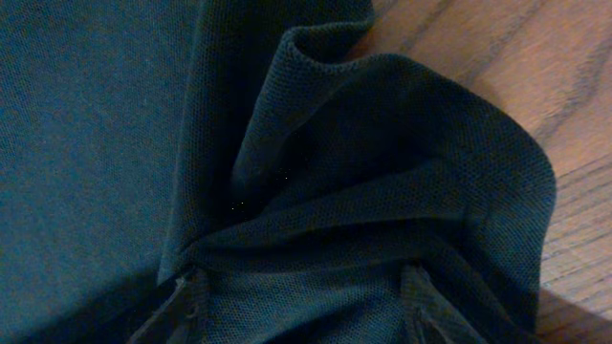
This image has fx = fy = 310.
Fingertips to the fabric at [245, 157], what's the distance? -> Roughly 1.7 inches.
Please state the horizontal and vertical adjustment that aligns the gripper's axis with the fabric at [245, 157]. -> 0.7 inches left and 1.5 inches up.
